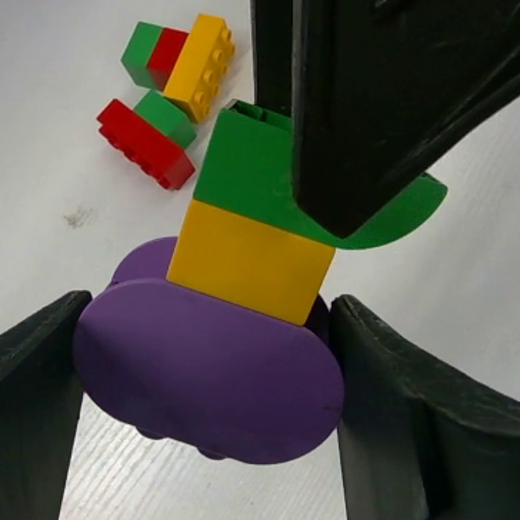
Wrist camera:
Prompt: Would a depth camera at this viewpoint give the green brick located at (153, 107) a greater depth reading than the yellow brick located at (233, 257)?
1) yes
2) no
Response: 1

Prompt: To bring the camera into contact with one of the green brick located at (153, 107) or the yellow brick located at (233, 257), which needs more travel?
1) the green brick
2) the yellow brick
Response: 1

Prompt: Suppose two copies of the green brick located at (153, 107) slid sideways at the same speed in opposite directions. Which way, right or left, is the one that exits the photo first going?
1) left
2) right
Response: 1

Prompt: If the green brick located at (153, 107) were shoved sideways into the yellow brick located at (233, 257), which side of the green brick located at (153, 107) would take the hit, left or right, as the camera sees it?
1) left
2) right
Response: 2

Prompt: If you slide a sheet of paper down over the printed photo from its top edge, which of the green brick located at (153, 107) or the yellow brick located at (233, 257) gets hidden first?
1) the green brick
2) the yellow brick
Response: 1

